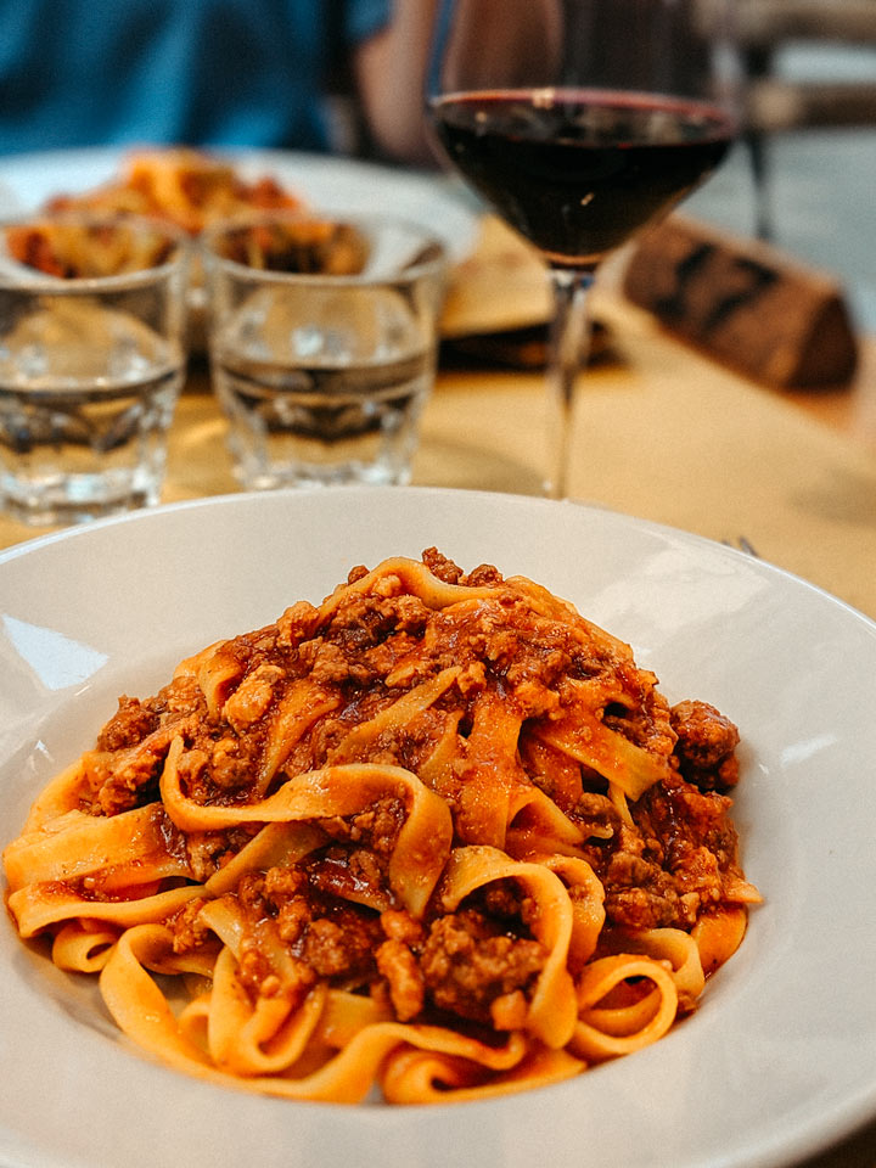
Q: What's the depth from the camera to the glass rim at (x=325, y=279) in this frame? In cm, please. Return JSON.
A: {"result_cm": 59}
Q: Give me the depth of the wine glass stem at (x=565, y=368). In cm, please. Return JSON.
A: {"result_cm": 59}
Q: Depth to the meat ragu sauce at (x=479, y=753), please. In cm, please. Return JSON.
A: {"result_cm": 41}
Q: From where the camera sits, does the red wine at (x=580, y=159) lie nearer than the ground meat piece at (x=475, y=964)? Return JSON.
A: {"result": false}
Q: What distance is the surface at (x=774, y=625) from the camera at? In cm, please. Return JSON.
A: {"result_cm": 45}
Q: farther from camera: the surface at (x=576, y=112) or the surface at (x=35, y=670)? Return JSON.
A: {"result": "surface at (x=576, y=112)"}
